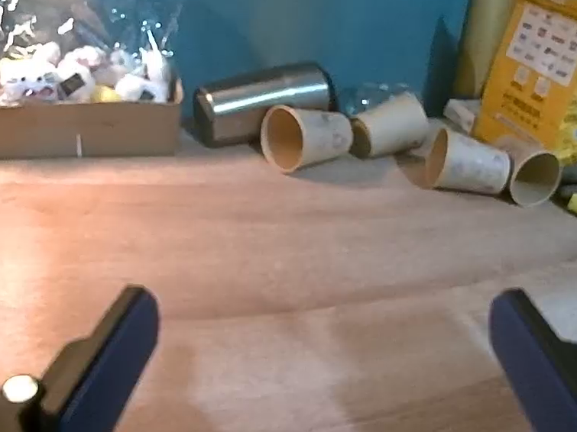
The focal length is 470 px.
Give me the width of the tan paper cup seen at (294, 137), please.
about 60mm
